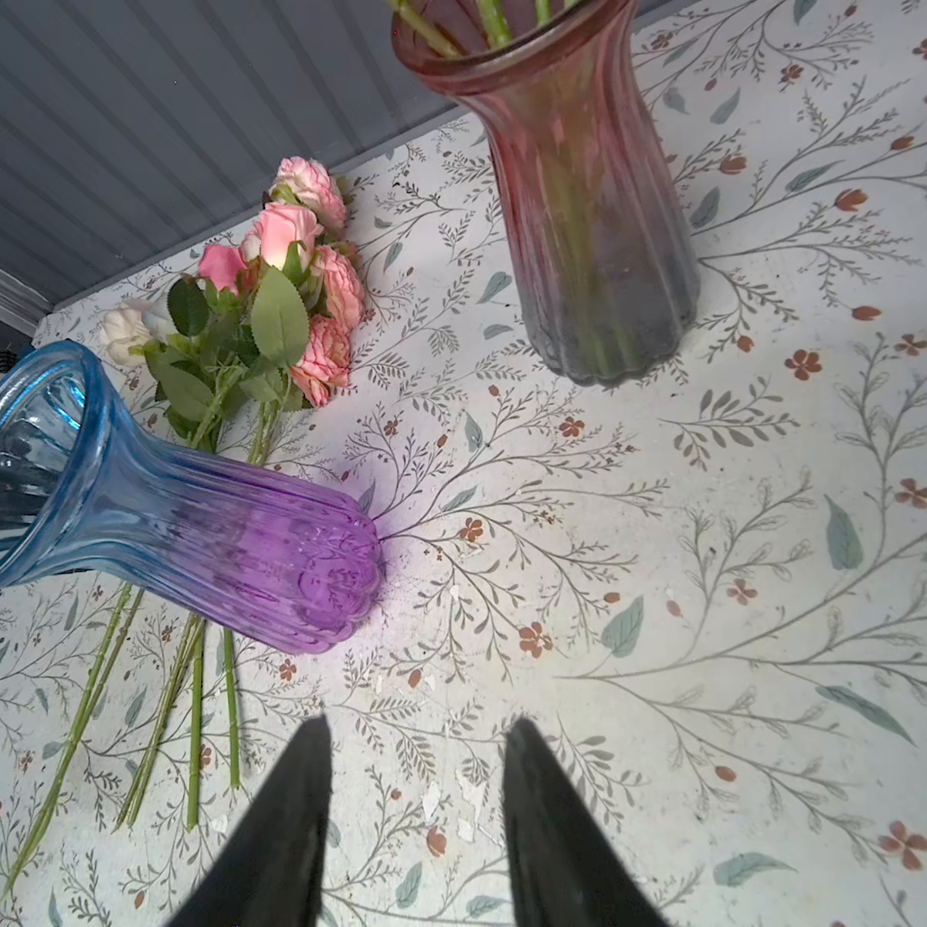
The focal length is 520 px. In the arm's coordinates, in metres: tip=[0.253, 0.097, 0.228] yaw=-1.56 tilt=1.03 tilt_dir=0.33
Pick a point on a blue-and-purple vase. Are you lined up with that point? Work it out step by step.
Blue-and-purple vase: pixel (151, 514)
Going straight down, the gripper lands at: (604, 742)
Gap right in the picture ≈ -0.145 m
Gap up in the picture ≈ 0.083 m
Picture right, in the arm's axes = (cos(yaw), sin(yaw)) = (cos(-1.56), sin(-1.56)) = (0.011, -1.000)
Picture up, in the arm's axes = (-sin(yaw), cos(yaw)) = (1.000, 0.011)
Move = gap right * picture right + gap up * picture up = -0.145 * (0.011, -1.000) + 0.083 * (1.000, 0.011) = (0.081, 0.146) m
Goal = tip + move = (0.253, 0.097) + (0.081, 0.146) = (0.334, 0.243) m
Distance to move = sqrt(0.081^2 + 0.146^2) = 0.167 m
Lined up (within 0.02 m)? 0.167 >= 0.02, so no
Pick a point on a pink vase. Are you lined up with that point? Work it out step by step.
Pink vase: pixel (585, 202)
Going straight down, the gripper lands at: (604, 742)
Gap right in the picture ≈ 0.047 m, after correcting for the viewing angle (in raw pixels, the point is left of the landing spot)
Gap up in the picture ≈ 0.195 m
Picture right, in the arm's axes = (cos(yaw), sin(yaw)) = (cos(-1.56), sin(-1.56)) = (0.011, -1.000)
Picture up, in the arm's axes = (-sin(yaw), cos(yaw)) = (1.000, 0.011)
Move = gap right * picture right + gap up * picture up = 0.047 * (0.011, -1.000) + 0.195 * (1.000, 0.011) = (0.196, -0.045) m
Goal = tip + move = (0.253, 0.097) + (0.196, -0.045) = (0.449, 0.052) m
Distance to move = sqrt(0.196^2 + (-0.045)^2) = 0.201 m
Lined up (within 0.02 m)? 0.201 >= 0.02, so no
